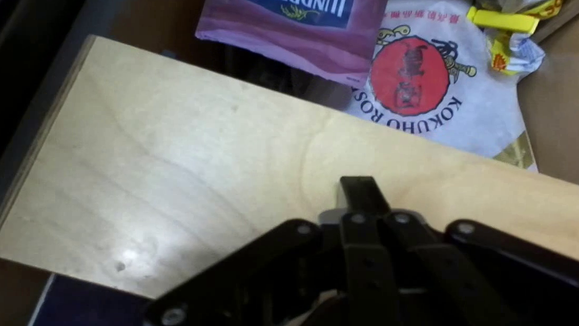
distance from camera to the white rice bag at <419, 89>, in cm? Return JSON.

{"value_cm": 38.6}

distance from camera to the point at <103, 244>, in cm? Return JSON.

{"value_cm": 15.0}

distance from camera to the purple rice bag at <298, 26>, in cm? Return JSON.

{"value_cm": 31.2}

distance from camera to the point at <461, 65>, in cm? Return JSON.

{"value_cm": 39.2}

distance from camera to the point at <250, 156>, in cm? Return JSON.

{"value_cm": 17.0}

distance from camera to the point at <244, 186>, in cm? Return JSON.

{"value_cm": 16.6}

